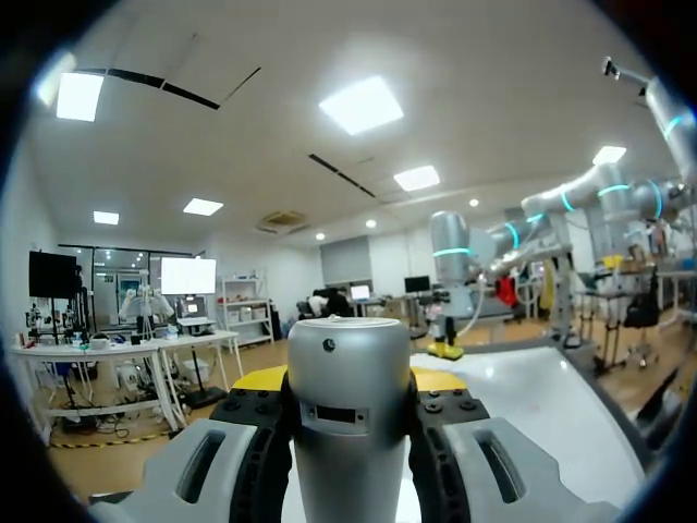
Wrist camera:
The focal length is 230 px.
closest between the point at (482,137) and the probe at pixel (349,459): The probe at pixel (349,459)
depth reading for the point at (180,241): 4.35 meters
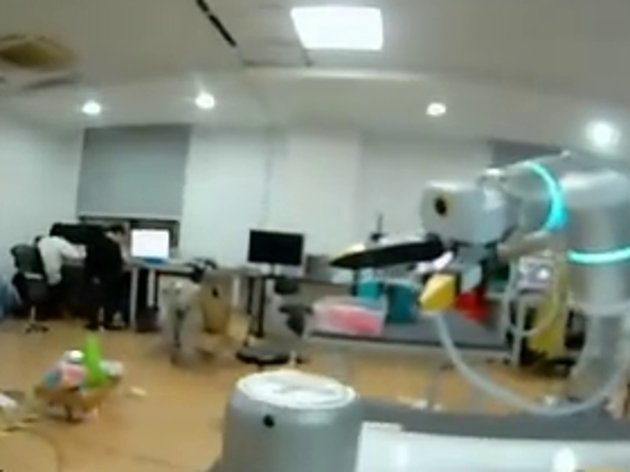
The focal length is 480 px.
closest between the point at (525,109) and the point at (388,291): The point at (388,291)
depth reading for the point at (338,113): 4.94 meters
